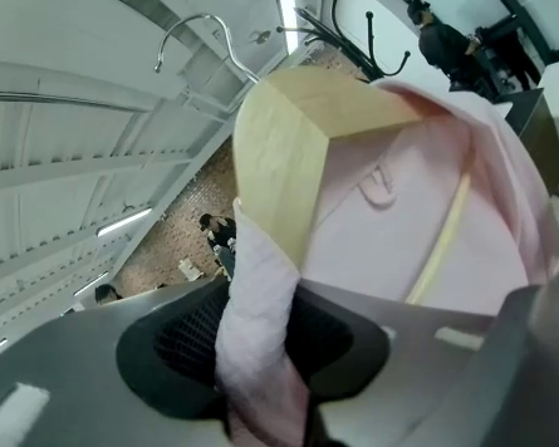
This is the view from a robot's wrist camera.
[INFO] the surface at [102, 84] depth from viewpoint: 2.3 ft
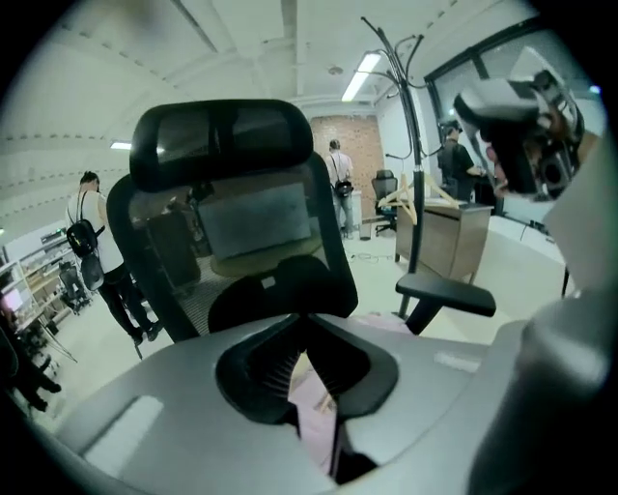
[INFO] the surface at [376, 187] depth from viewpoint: 8.2 ft
